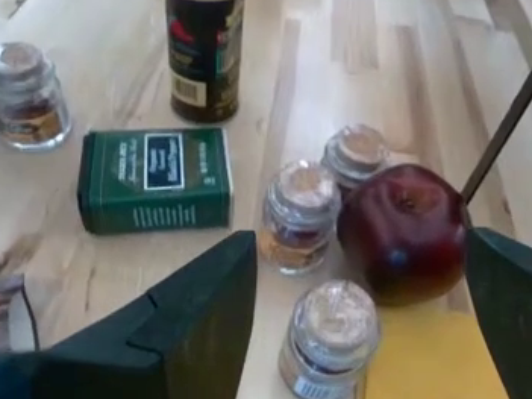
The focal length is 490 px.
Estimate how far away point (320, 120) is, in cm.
37.3
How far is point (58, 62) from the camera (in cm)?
36.7
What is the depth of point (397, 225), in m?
0.231
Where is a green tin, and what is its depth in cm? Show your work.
Pixel: (153, 179)
Opposite edges: (78, 183), (230, 178)
Span in the image = √((230 - 78)² + (183 - 178)²) = 152 px
Physical span ≈ 8.0 cm
Distance = focal length × physical span / span in the image = 490 × 8.0 / 152 = 25.8 cm
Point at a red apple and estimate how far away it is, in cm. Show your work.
Pixel: (402, 213)
Opposite edges: (383, 170), (428, 298)
Span in the image = √((428 - 383)² + (298 - 170)²) = 136 px
Physical span ≈ 6.7 cm
Distance = focal length × physical span / span in the image = 490 × 6.7 / 136 = 24.1 cm
